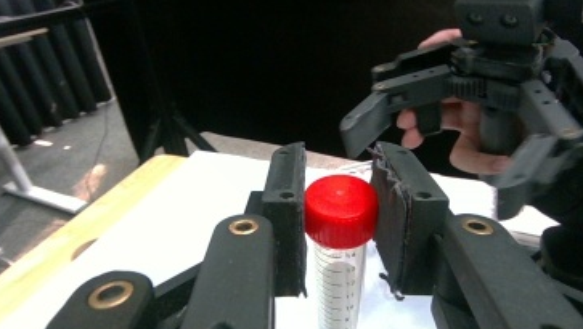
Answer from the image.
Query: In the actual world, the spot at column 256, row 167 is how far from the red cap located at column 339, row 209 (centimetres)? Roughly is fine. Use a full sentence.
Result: distance from the spot at column 256, row 167 to the red cap located at column 339, row 209 is roughly 52 centimetres
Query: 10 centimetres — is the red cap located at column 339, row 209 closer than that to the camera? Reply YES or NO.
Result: YES
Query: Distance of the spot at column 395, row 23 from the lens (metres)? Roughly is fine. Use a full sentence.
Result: The distance from the camera to the spot at column 395, row 23 is 1.01 metres.
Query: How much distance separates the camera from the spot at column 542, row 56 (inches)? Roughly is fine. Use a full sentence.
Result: From the viewpoint of this photo, the spot at column 542, row 56 is 8 inches away.
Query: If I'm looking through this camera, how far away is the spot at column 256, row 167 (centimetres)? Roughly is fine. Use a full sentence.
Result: In camera coordinates, the spot at column 256, row 167 has a depth of 61 centimetres.
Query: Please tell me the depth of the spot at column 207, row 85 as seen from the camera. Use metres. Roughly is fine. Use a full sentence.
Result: The spot at column 207, row 85 lies at roughly 1.40 metres from the camera.
